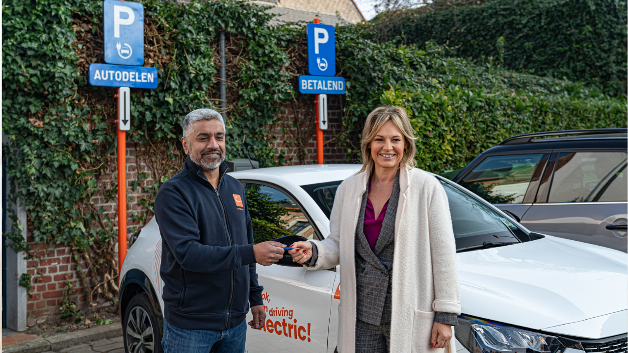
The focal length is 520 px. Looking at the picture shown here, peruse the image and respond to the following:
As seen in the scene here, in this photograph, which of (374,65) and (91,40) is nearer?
(91,40)

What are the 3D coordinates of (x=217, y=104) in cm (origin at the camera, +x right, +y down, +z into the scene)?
(-118, -88, 634)

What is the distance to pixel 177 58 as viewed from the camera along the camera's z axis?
19.3 ft

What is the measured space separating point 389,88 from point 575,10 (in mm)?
8980

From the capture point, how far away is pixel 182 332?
2.31m

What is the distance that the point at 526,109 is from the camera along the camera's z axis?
879cm

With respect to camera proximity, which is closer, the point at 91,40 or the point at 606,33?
the point at 91,40

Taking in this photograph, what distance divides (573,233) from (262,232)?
2.52 meters

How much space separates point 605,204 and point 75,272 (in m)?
5.13

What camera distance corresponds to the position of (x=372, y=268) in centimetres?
222

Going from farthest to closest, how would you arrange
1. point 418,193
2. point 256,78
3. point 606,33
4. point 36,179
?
1. point 606,33
2. point 256,78
3. point 36,179
4. point 418,193

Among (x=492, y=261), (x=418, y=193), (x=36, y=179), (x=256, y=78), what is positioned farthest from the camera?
(x=256, y=78)

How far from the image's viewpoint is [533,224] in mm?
4332

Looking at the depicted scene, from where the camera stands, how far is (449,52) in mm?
14703

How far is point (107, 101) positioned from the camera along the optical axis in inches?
219

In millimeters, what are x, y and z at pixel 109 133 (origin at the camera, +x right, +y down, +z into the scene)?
(-2205, -469, 5605)

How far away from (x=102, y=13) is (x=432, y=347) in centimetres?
482

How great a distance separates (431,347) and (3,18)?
4.79m

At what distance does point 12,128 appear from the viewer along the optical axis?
4953mm

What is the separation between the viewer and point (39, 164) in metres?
5.03

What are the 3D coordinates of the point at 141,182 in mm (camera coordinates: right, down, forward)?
(-1969, 64, 5930)

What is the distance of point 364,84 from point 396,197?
16.9 ft

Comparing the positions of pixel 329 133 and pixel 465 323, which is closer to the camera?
pixel 465 323
